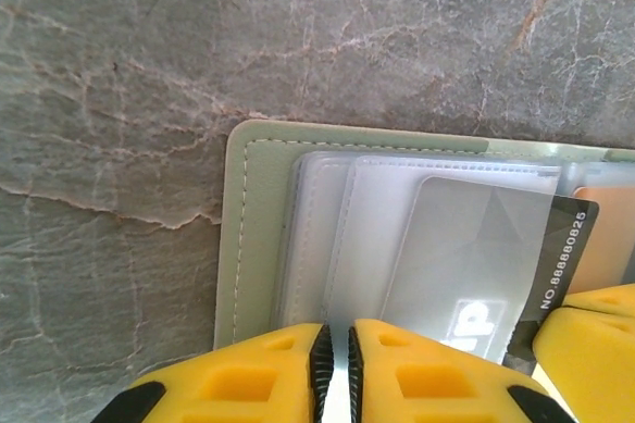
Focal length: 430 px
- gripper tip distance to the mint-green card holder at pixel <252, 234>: 30mm
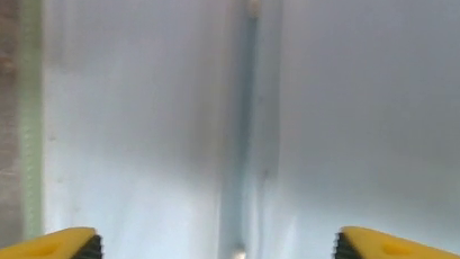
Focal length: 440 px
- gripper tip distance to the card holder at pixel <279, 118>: 37mm
